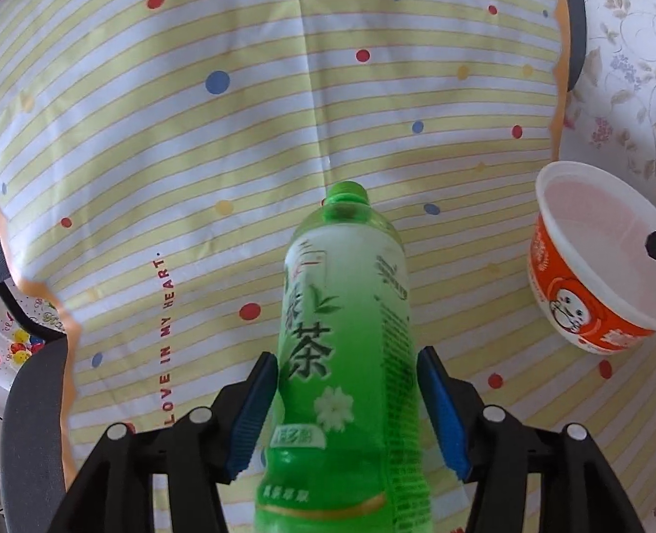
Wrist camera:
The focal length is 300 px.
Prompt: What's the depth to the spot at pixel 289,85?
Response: 6.6 inches

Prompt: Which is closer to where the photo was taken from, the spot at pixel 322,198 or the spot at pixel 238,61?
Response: the spot at pixel 238,61

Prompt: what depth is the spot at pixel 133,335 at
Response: 8.1 inches

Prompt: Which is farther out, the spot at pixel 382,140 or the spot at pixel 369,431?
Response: the spot at pixel 382,140

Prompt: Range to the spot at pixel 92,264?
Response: 7.6 inches

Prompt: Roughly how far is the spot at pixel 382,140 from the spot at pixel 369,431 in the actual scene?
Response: 8.2 inches

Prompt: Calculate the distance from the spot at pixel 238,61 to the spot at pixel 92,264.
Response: 7.5 inches

